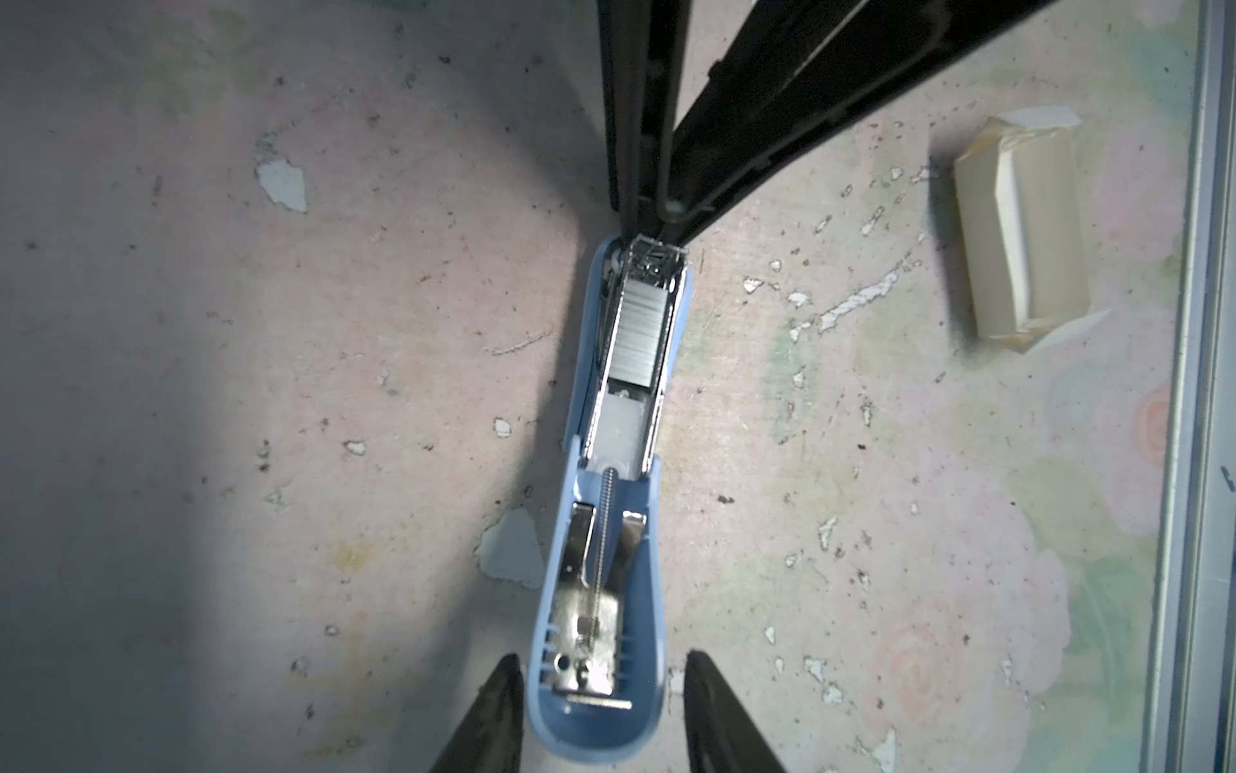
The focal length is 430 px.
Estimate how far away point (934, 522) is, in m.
0.147
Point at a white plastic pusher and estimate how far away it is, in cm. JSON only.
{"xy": [618, 435], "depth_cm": 10.7}
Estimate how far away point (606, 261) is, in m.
0.113
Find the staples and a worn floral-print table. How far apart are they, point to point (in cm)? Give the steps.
Staples: at (639, 330), depth: about 10.8 cm
Worn floral-print table: at (268, 401), depth: about 10.4 cm
Gap in the image plane: about 9.1 cm
Depth gap = 10.8 - 10.4 = 0.4 cm
Distance = sqrt(gap in the image plane^2 + depth gap^2) = sqrt(9.1^2 + 0.4^2) = 9.1 cm
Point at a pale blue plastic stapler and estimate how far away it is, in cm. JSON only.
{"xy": [606, 509], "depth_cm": 10.1}
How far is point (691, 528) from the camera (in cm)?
12.8
